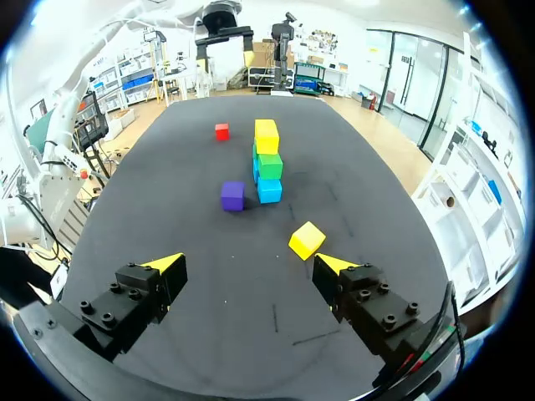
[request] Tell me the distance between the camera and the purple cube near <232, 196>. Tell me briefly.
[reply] Roughly 23.7 centimeters.
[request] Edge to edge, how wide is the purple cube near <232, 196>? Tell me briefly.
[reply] About 3.1 centimeters, judging by the image.
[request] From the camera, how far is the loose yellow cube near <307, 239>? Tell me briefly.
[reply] Close to 19.2 centimeters.
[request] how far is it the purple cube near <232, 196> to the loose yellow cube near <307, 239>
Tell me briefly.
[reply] Somewhere around 11.1 centimeters.
